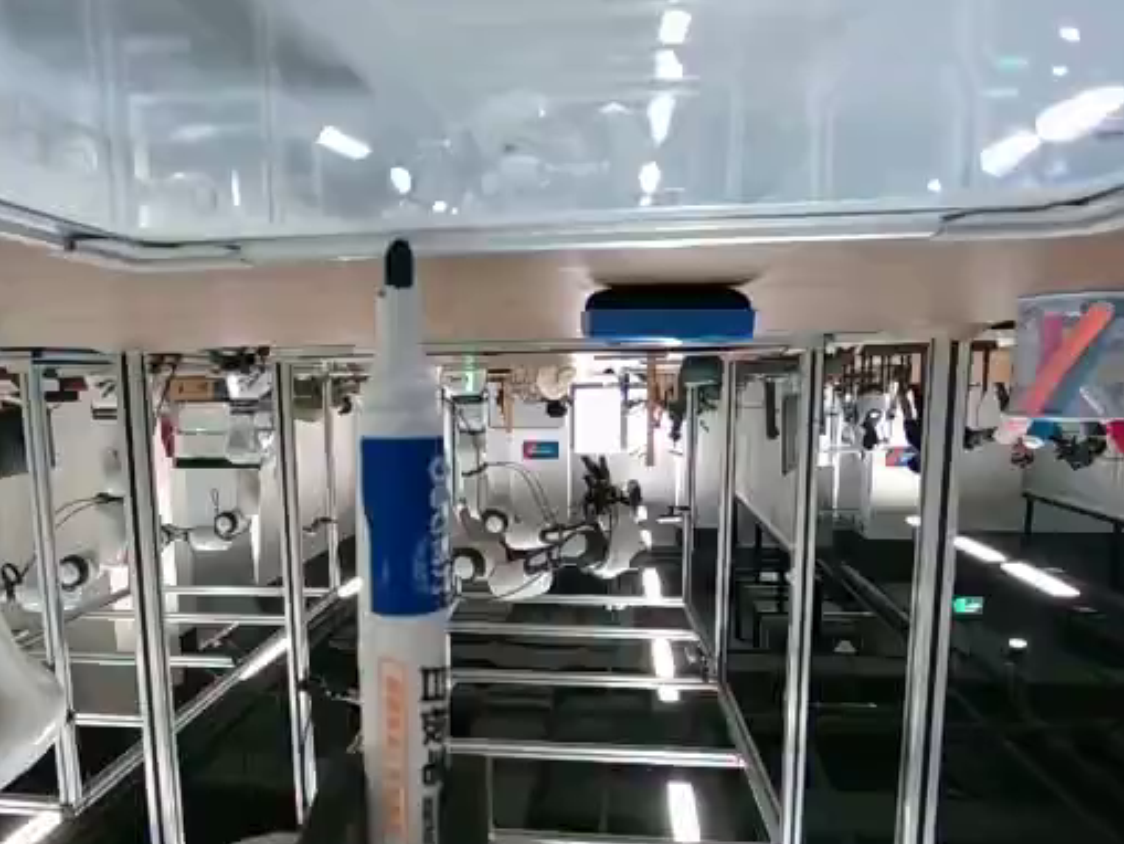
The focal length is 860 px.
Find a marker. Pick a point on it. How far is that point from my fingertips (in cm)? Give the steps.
Where the fingertips would meet: pixel (411, 796), depth ~ 15.6 cm
Marker: pixel (400, 418), depth ~ 12.8 cm
Ahead = object depth - fingertip depth = 12.8 - 15.6 = -2.8 cm
Right of the fingertips ~ 0.0 cm
Down from the fingertips ~ -6.5 cm
Total distance = sqrt(ahead**2 + right**2 + down**2) = sqrt((-2.8)**2 + 0.0**2 + (-6.5)**2) = 7.1 cm
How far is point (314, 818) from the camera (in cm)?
12.4
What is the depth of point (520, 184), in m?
0.20
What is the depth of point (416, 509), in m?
0.13
